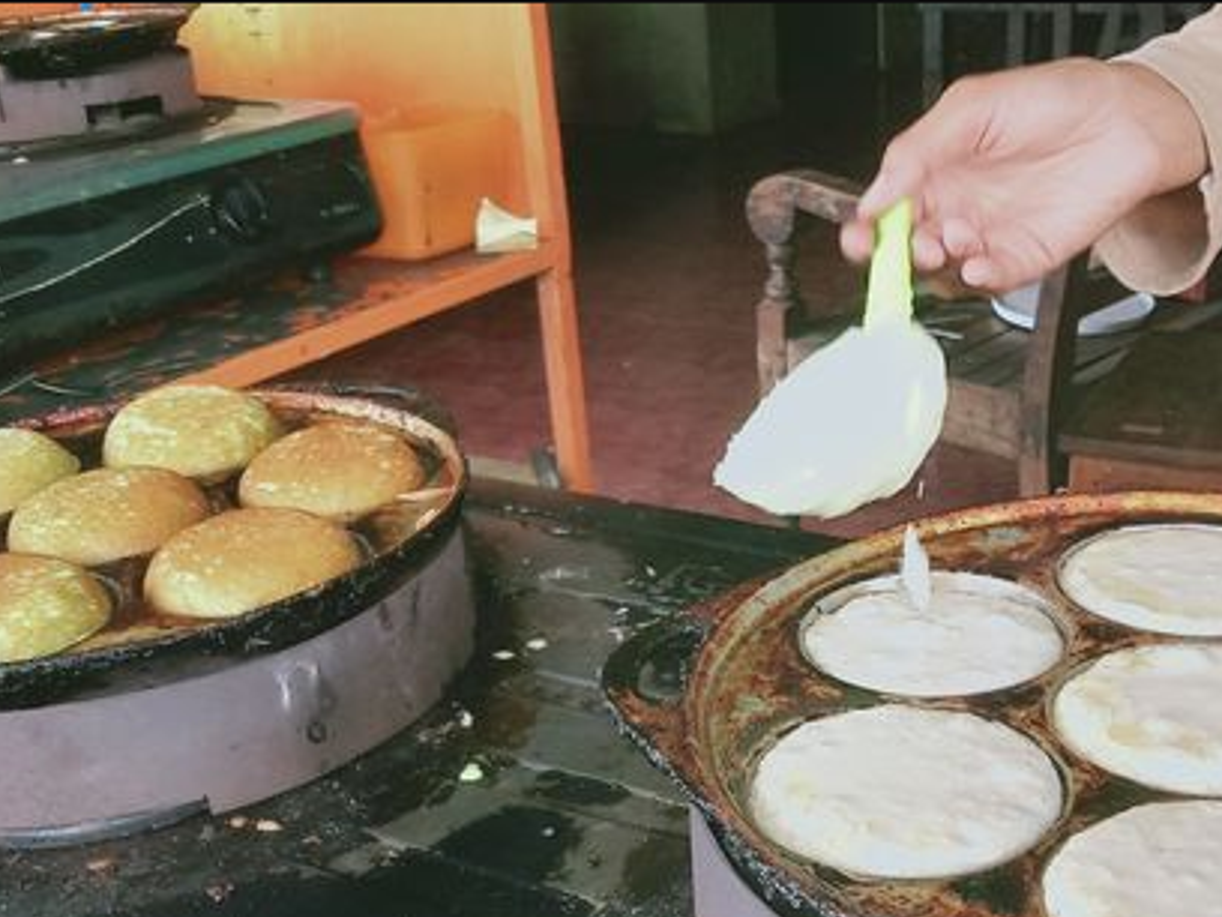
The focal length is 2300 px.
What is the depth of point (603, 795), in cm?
87.2
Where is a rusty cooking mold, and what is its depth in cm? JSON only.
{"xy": [97, 660], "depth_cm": 80.9}
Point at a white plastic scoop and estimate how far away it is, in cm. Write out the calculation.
Pixel: (849, 406)
Edge pixels: (780, 513), (909, 208)
Span in pixels = √((909 - 780)² + (513 - 208)²) = 331 px
True span ≈ 12.3 cm
Depth = focal length × true span / span in pixels = 2300 × 12.3 / 331 = 85.5 cm
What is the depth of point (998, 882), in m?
0.74
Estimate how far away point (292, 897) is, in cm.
81.9
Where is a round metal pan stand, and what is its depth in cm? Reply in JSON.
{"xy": [121, 738], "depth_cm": 84.1}
